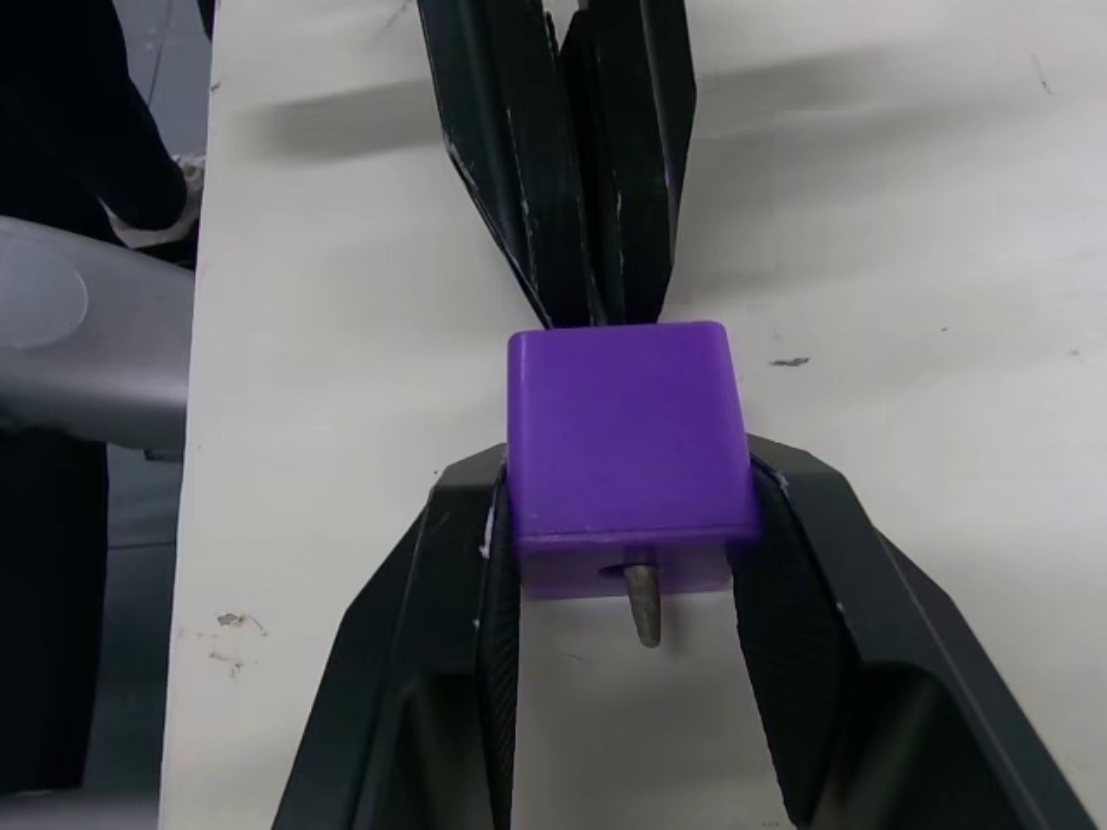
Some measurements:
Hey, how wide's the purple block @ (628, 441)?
3 centimeters.
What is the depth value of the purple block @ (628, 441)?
8 centimeters.
